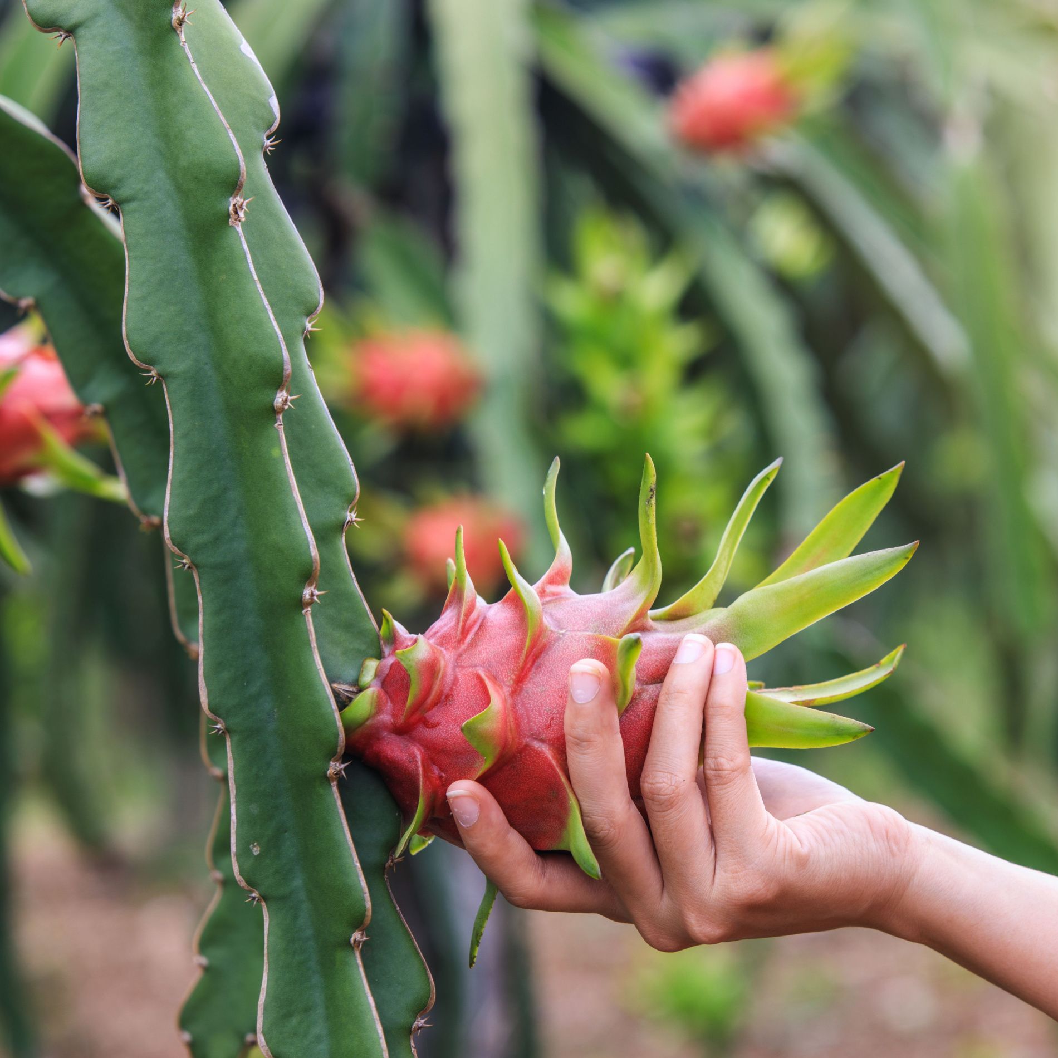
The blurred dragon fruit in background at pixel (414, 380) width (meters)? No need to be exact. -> 0.09m
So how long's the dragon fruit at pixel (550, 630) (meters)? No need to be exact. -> 0.22m
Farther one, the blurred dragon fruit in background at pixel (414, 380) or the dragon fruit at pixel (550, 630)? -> the blurred dragon fruit in background
